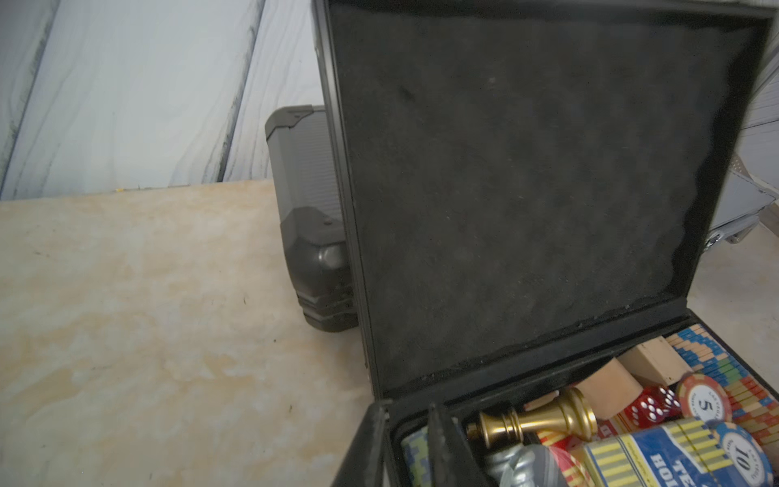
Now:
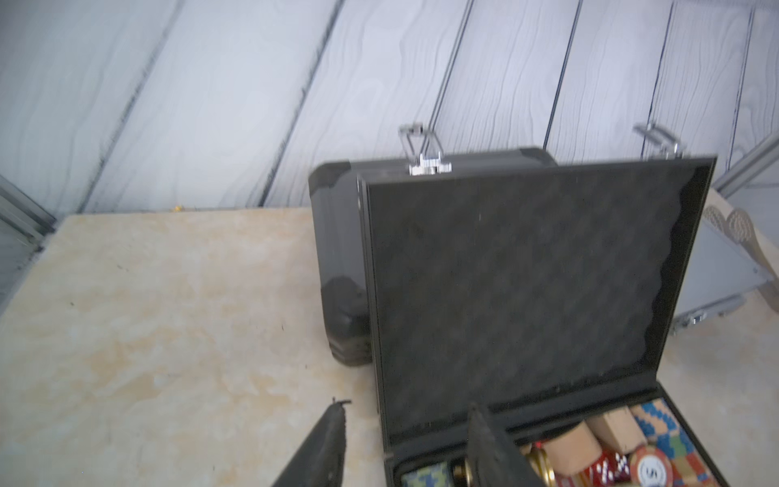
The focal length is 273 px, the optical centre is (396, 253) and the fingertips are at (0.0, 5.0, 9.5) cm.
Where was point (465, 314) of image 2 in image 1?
[473, 228]
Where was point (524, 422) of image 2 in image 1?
[547, 362]
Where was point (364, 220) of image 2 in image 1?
[326, 73]
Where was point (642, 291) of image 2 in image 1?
[674, 202]
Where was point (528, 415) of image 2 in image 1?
[550, 354]
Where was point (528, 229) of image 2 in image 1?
[553, 105]
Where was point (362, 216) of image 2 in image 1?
[323, 68]
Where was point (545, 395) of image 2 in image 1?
[567, 332]
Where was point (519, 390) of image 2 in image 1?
[536, 328]
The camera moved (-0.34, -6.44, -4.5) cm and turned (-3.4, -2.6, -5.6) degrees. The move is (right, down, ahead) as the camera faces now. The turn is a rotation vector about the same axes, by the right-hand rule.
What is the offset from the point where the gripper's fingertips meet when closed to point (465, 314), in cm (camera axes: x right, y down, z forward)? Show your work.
Same point in image 1: (473, 228)
Lens distortion: small
With the camera's turn undone = (473, 228) rotated by (3.4, 2.6, 5.6) degrees = (490, 220)
Shift in y = 220 − 314 = -94 px
Pixels from centre = 220 − 253 = -33 px
Depth = (focal length × move down − pixels from centre × move ahead) ÷ shift = (273 × (-6.44) − (-33) × (-4.5)) ÷ (-94) = (-1758.12 − 148.5) ÷ (-94) = -1906.62 ÷ (-94) = 20.3 cm
Right of the camera ≈ 5.1 cm
Down from the camera ≈ 4.2 cm
From the fingertips = (right, down, depth) − fingertips = (5.1, 4.2, 20.3) − (0.0, 5.0, 9.5) = (5.1, -0.8, 10.8) cm
Between the fingers? no
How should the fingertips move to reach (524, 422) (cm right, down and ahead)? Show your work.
Same point in image 1: (547, 362)
Lens distortion: small, but non-square pixels can throw off triangulation
Depth ≈ 23.2 cm
Right of the camera ≈ 10.9 cm
Down from the camera ≈ 13.4 cm
From the fingertips = (right, down, depth) − fingertips = (10.9, 13.4, 23.2) − (0.0, 5.0, 9.5) = (10.9, 8.4, 13.7) cm
Between the fingers? no
